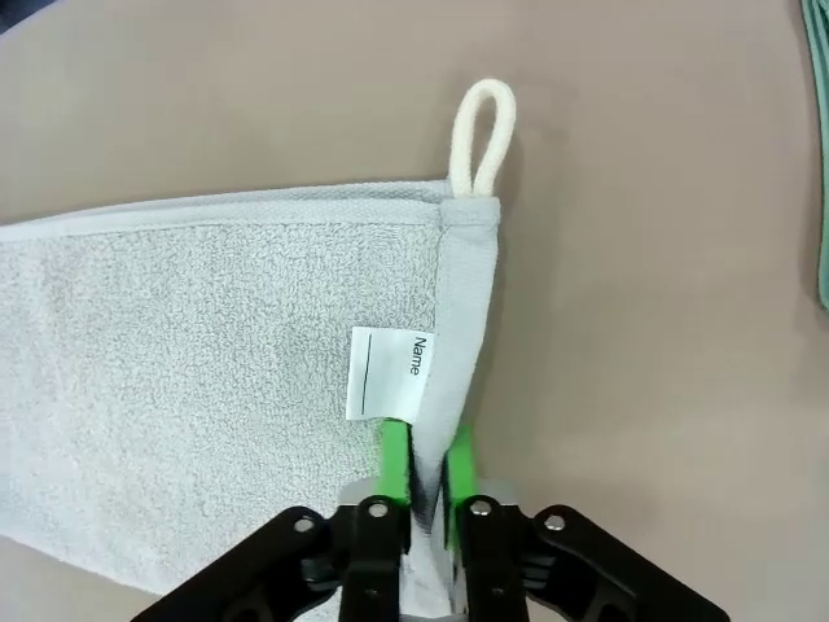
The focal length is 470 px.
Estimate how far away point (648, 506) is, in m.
0.162
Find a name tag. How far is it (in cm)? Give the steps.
Location: (389, 373)
Edge pixels: (386, 419), (393, 330)
Apparent size = √((393 - 386)² + (419 - 330)²) = 89 px
Physical size ≈ 3.0 cm
Distance from the camera = focal length × physical size / apparent size = 470 × 3.0 / 89 = 15.8 cm
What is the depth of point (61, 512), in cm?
17.7
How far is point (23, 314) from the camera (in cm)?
15.5
